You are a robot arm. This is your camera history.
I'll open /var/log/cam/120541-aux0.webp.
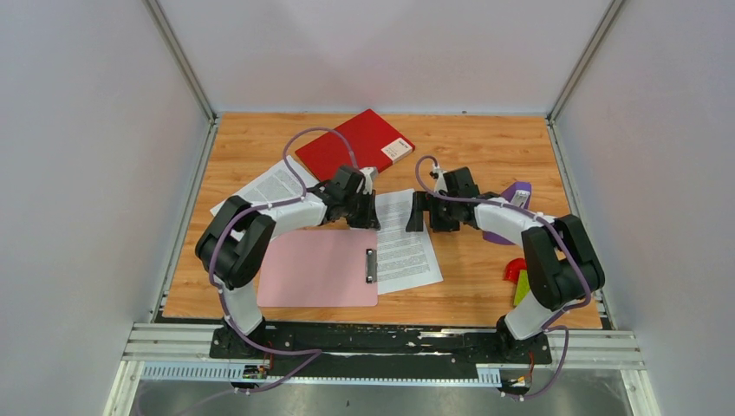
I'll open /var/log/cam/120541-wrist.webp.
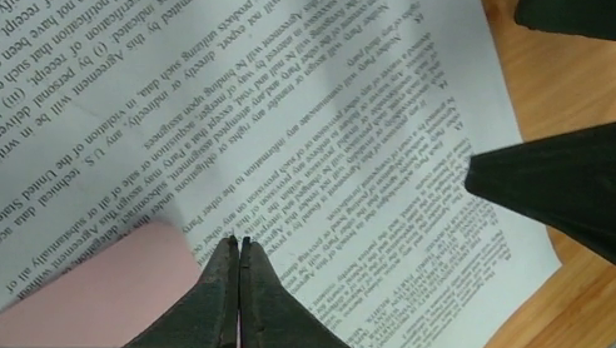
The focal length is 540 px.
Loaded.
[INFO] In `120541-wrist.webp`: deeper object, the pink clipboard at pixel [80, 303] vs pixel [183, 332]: the pink clipboard at pixel [80, 303]
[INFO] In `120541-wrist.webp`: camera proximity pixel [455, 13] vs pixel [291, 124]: pixel [291, 124]
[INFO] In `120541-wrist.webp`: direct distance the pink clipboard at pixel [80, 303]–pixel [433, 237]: 149 mm
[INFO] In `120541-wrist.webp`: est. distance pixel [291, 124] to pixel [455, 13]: 79 mm
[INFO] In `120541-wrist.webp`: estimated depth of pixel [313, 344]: 80 mm
